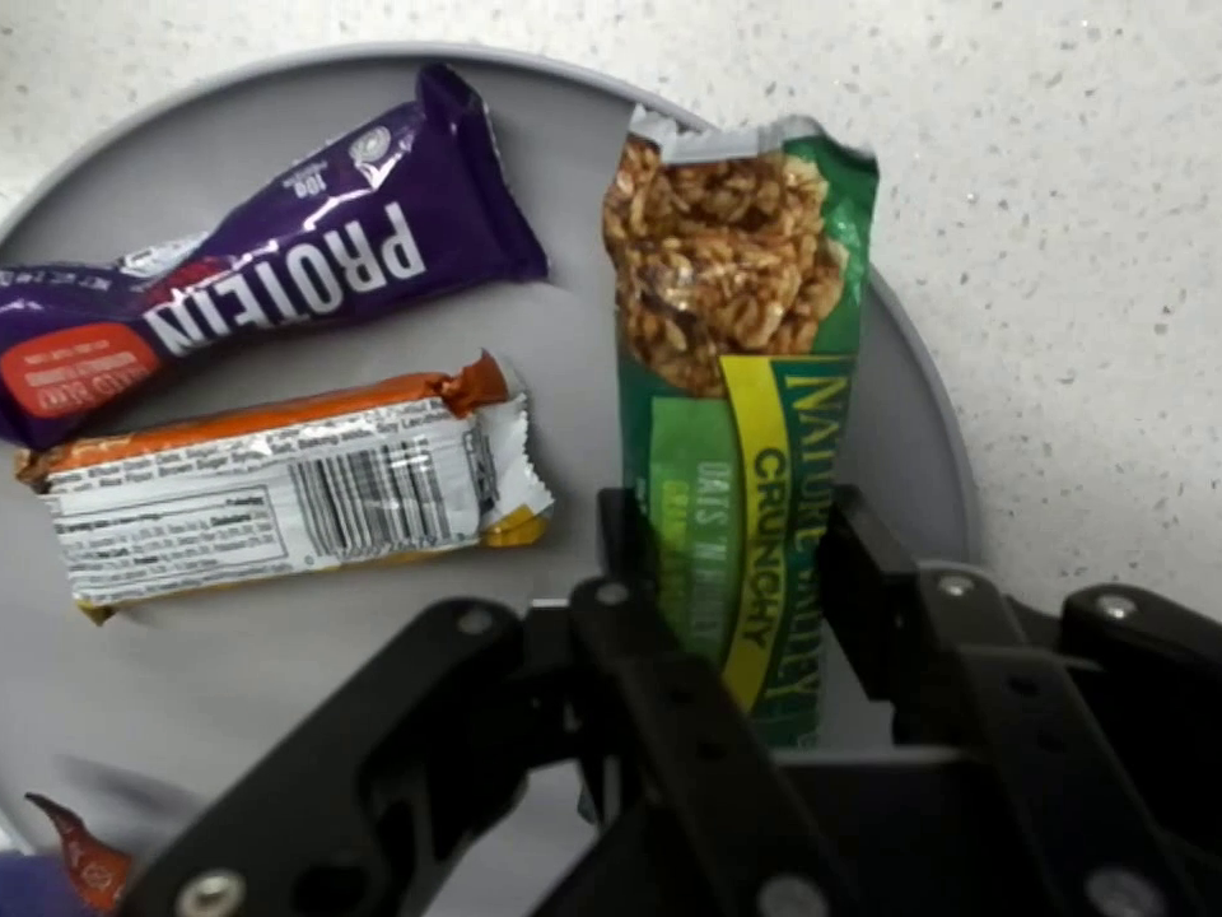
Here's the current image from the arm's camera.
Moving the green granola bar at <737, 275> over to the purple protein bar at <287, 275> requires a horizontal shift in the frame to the left.
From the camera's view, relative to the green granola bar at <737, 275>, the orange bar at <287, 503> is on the left.
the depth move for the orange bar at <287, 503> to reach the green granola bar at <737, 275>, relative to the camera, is closer
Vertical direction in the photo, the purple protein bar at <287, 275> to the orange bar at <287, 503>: down.
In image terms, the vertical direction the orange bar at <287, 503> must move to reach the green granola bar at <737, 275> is up.
